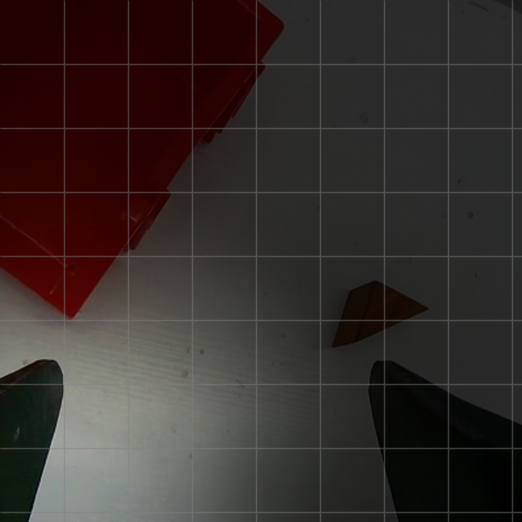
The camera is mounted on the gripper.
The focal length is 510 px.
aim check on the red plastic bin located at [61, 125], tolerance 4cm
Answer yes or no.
No
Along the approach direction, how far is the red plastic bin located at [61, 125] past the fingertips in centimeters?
Around 19.2cm forward.
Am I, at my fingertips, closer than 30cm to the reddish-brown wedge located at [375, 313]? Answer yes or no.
Yes
